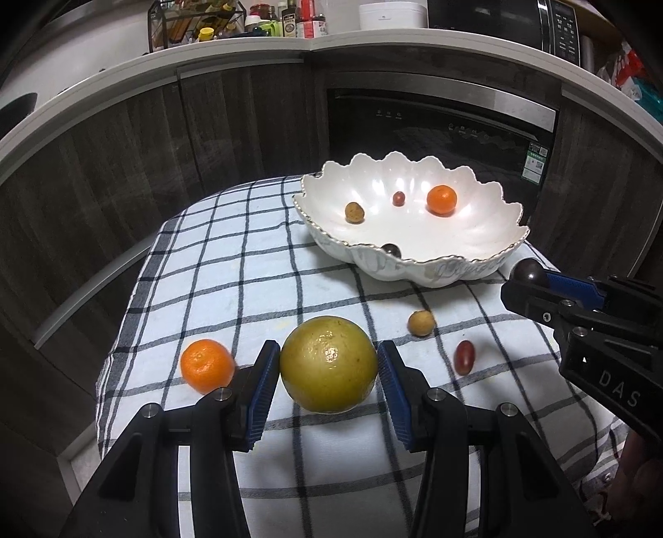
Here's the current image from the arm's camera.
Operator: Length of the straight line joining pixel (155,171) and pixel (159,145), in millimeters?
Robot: 59
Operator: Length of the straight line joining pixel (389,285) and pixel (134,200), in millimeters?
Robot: 519
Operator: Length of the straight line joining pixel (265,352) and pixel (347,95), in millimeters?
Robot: 706
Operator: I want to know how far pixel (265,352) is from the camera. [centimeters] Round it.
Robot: 11
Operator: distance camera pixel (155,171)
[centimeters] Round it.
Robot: 41
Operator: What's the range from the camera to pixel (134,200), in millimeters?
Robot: 396
